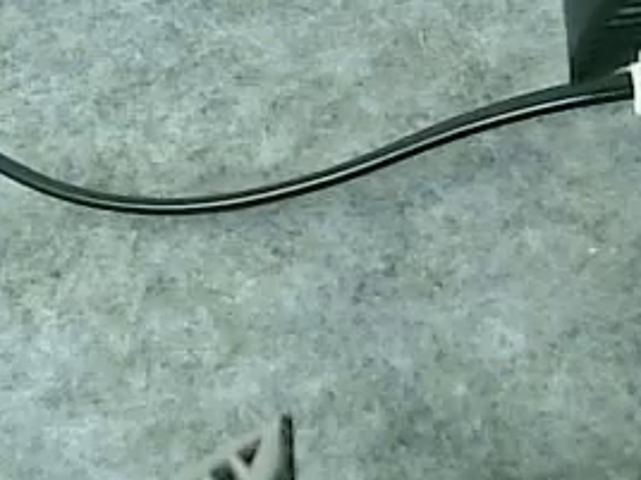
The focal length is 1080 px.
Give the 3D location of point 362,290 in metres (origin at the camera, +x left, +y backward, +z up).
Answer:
(-0.007, -0.188, -0.009)

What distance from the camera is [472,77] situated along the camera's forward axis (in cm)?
20.3

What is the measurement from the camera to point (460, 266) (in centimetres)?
18.5

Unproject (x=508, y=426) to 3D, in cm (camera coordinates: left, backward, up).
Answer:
(-3.0, -16.9, -3.0)

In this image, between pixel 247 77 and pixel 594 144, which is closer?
pixel 594 144

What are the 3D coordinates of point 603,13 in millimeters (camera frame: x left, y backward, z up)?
(-37, -140, 30)

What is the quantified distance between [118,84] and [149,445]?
78 millimetres

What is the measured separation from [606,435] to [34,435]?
97 mm

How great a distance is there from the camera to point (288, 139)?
0.21 metres

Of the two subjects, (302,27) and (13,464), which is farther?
(302,27)

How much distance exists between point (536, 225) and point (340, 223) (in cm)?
3.5

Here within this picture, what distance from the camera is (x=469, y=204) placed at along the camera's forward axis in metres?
0.19

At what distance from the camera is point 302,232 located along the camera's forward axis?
7.72 inches

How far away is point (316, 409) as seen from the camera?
0.588 ft

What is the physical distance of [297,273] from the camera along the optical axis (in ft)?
0.63

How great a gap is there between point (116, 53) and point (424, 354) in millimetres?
96

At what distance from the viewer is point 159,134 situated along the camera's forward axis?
215mm

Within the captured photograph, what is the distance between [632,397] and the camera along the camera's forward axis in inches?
6.54

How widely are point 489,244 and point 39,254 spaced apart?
85 mm

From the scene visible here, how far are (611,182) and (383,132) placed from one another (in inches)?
1.72

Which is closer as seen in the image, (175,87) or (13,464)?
(13,464)
